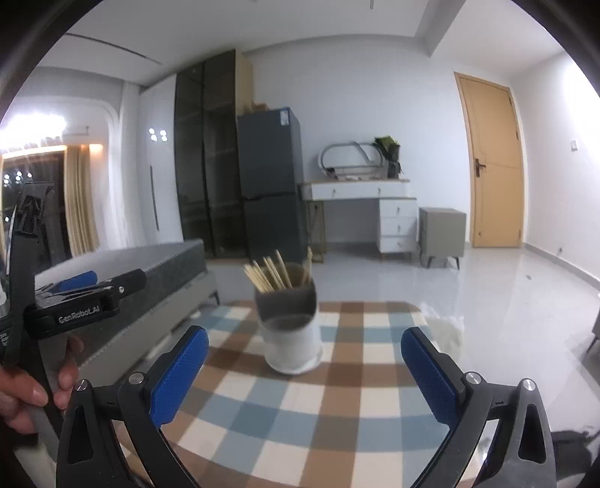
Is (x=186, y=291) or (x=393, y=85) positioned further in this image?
(x=393, y=85)

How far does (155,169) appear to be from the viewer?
209.8cm

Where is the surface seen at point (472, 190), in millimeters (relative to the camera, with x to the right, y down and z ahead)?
(1879, -799, 2024)

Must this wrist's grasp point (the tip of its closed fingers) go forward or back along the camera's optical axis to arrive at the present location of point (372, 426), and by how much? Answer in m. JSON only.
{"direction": "forward", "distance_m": 0.133}

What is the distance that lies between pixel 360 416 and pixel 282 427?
0.118 metres

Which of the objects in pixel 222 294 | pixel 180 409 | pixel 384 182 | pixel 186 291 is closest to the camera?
pixel 180 409

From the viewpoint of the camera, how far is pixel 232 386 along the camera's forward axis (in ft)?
1.186

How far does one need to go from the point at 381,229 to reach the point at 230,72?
2167 mm

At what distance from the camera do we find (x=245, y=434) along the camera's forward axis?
263 millimetres

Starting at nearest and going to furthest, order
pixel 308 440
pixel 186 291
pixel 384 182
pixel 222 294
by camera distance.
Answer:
1. pixel 308 440
2. pixel 186 291
3. pixel 222 294
4. pixel 384 182

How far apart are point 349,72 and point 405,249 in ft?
6.525

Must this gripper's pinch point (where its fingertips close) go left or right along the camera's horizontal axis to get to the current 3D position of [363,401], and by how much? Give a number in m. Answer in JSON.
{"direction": "right", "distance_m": 0.091}

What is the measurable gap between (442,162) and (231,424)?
267.4 cm

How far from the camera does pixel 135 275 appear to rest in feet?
0.528

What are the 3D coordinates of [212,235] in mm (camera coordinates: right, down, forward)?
(-957, -259, 2216)

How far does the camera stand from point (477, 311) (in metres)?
1.053

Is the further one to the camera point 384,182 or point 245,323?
point 384,182

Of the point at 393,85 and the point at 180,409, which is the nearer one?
the point at 180,409

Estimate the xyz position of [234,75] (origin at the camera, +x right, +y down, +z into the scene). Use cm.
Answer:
(-70.4, -184.0, 166.4)

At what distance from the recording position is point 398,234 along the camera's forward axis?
6.236ft

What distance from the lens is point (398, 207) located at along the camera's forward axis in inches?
72.01

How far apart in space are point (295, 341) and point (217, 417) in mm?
187

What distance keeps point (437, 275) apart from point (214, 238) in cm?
208.5

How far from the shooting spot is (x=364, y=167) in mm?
2136

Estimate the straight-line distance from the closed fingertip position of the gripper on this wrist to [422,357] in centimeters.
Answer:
6.6

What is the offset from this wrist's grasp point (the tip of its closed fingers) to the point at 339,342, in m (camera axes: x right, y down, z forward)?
(0.071, 0.138, 0.346)

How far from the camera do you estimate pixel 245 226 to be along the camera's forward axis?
6.606 feet
